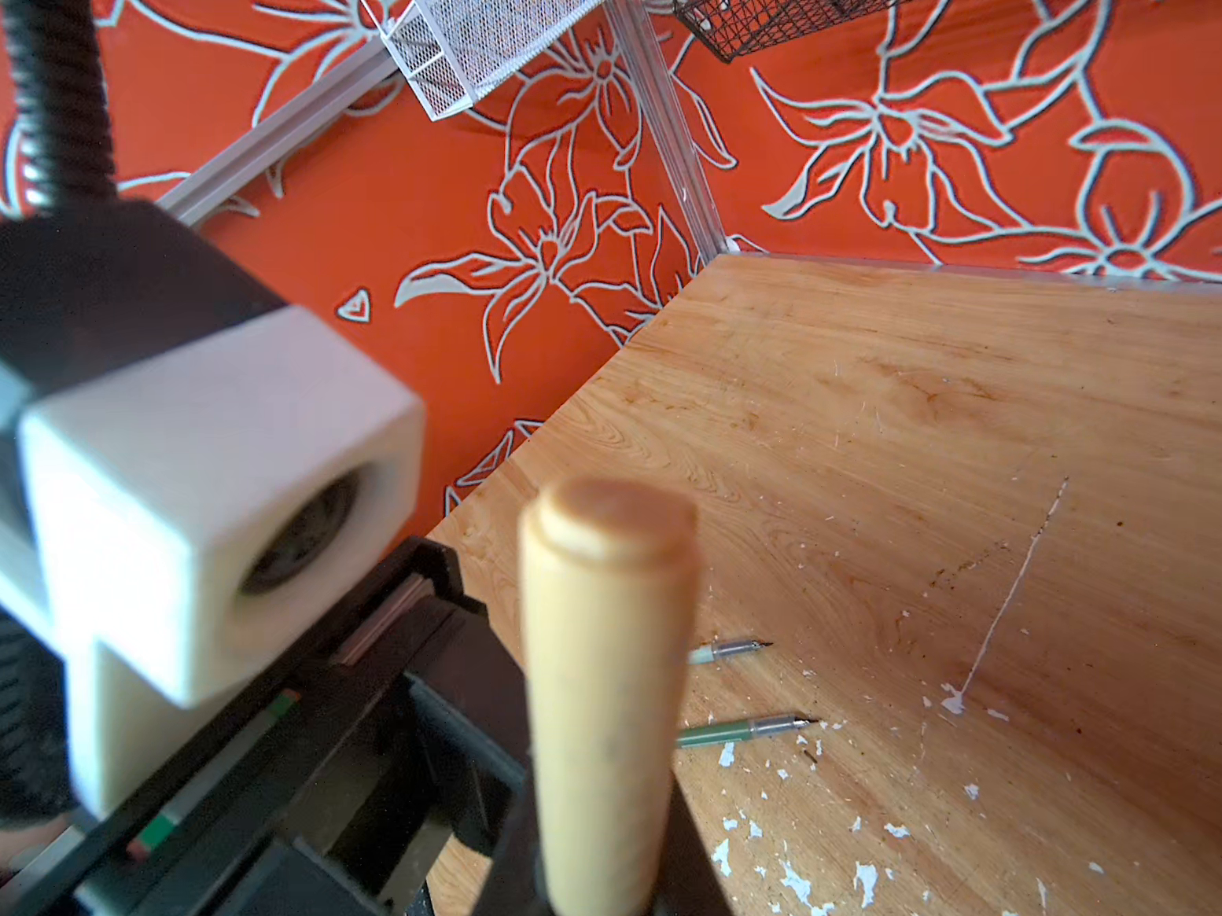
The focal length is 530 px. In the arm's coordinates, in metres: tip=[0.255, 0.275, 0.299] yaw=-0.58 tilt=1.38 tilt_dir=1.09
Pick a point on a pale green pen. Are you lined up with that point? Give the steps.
Pale green pen: pixel (727, 650)
Where the gripper would land if lowered straight down: (593, 758)
Error right in the image ≈ -0.035 m (measured in the arm's xy plane; from this camera angle, the point appears right of the landing spot)
Error up in the image ≈ 0.179 m
Image right, in the arm's axes = (cos(yaw), sin(yaw)) = (cos(-0.58), sin(-0.58)) = (0.836, -0.548)
Image up, in the arm's axes = (-sin(yaw), cos(yaw)) = (0.548, 0.836)
Move = error right · image right + error up · image up = -0.035 · (0.836, -0.548) + 0.179 · (0.548, 0.836) = (0.069, 0.169) m
Goal = tip + move = (0.255, 0.275) + (0.069, 0.169) = (0.324, 0.444) m
Length of the move = √(0.069² + 0.169²) = 0.183 m
Lined up (within 0.02 m)? 0.183 ≥ 0.02, so no
